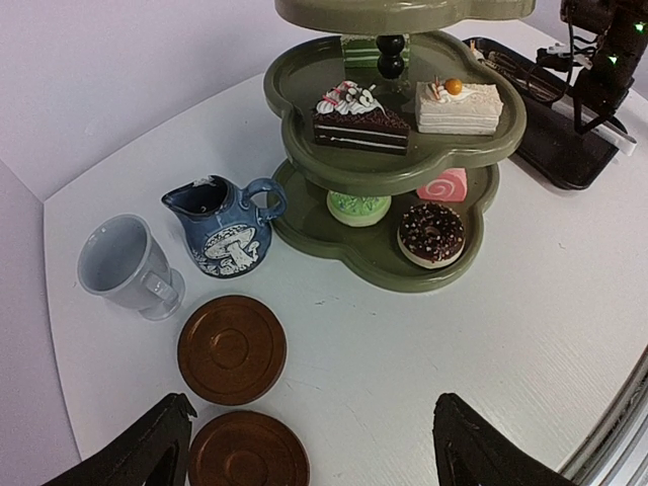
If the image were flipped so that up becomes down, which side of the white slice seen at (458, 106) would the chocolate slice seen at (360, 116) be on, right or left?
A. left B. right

A.

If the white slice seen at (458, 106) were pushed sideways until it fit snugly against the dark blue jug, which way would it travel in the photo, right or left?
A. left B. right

A.

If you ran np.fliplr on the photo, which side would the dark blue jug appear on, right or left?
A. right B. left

A.

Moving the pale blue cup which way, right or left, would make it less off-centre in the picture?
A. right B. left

A.

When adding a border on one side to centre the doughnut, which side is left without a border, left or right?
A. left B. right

A.

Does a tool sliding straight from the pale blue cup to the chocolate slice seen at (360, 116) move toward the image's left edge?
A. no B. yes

A.

